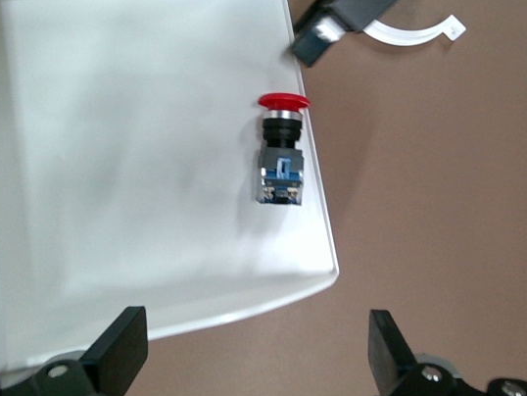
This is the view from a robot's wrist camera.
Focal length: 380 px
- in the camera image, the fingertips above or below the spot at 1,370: above
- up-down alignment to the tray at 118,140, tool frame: up 0.075 m
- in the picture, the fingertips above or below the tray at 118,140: below
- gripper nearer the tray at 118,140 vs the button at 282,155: the button
